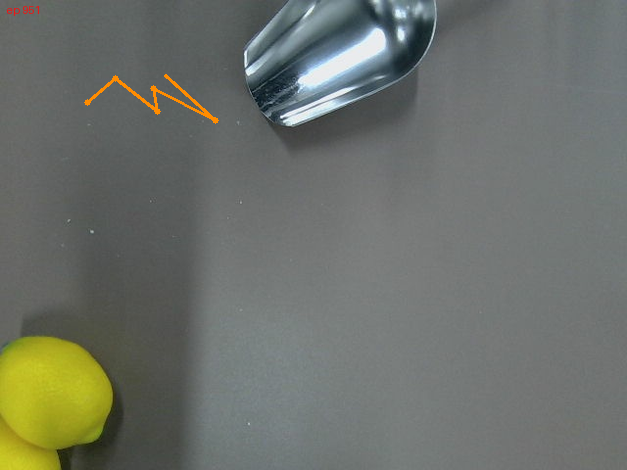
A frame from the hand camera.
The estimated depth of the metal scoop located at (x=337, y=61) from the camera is 34 cm.
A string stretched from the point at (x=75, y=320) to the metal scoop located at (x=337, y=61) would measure 29 cm.
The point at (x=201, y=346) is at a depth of 37 cm.
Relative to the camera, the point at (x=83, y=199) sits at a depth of 36 cm.
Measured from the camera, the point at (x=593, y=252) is 38 cm away.
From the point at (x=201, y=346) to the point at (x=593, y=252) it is 34 cm.
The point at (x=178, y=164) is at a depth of 36 cm.
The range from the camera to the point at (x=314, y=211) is 37 cm.
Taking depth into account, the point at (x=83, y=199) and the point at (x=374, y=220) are 23 cm apart.
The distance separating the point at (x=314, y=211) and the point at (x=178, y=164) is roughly 11 cm.
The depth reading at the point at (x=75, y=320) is 36 cm.
